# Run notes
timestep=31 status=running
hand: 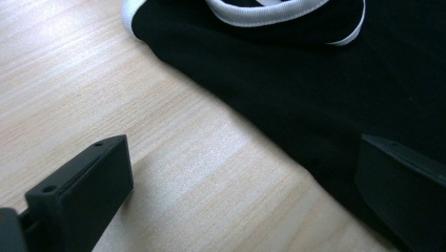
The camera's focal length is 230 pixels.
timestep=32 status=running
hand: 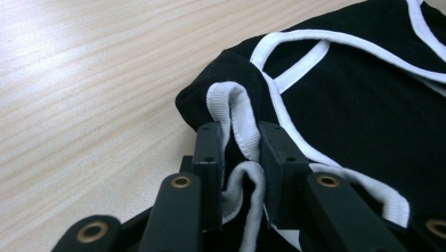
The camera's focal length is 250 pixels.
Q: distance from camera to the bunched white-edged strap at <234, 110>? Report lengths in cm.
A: 11.3 centimeters.
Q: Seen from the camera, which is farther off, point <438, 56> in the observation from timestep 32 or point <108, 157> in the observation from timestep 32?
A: Point <438, 56> in the observation from timestep 32.
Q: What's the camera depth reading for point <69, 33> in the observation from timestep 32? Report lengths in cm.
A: 17.3 centimeters.
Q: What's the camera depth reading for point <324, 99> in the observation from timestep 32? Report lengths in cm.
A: 16.4 centimeters.
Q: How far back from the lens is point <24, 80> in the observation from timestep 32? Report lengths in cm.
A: 14.7 centimeters.
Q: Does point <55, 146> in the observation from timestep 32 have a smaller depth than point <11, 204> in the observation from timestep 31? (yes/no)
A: No.
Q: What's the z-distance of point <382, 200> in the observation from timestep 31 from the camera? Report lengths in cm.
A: 7.3 centimeters.
